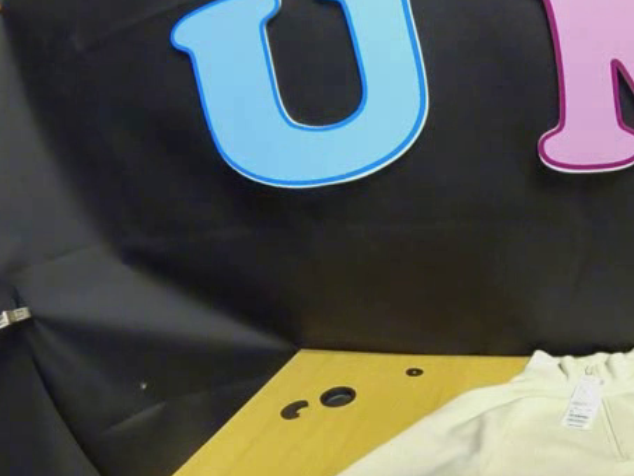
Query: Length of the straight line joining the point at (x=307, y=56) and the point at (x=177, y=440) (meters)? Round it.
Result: approx 0.75 m
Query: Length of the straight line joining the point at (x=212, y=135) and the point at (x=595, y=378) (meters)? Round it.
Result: approx 0.64 m
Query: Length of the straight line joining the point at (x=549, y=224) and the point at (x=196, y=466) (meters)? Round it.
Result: approx 0.56 m
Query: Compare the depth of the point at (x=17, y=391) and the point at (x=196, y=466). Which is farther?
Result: The point at (x=17, y=391), I'd say.
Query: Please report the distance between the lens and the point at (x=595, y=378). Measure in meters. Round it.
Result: It's about 0.48 m away.
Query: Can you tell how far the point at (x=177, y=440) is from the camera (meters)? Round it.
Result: Depth: 0.73 m.
